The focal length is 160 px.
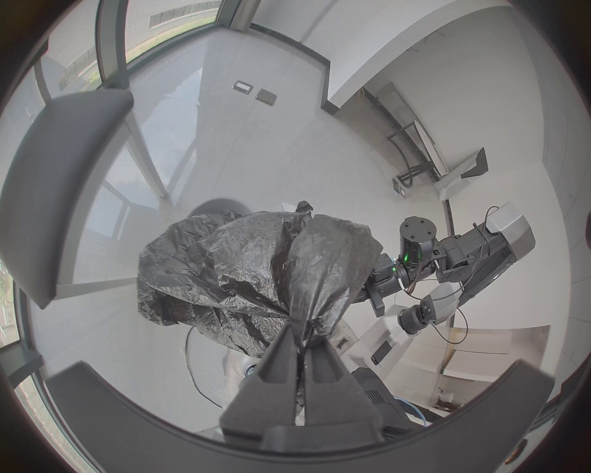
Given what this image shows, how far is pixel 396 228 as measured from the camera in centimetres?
119.4

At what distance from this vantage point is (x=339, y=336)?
0.478m
